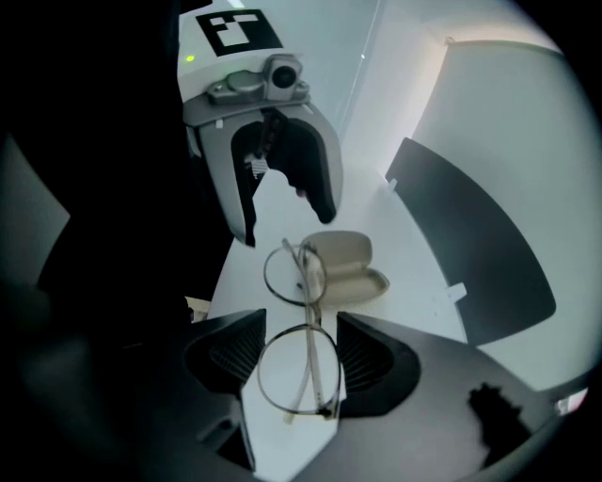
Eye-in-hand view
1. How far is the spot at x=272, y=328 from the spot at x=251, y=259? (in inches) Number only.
5.4
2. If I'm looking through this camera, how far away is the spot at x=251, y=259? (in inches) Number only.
11.0
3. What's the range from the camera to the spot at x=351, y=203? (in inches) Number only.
18.4
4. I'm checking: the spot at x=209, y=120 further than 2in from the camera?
Yes
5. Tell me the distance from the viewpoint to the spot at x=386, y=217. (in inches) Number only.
17.8
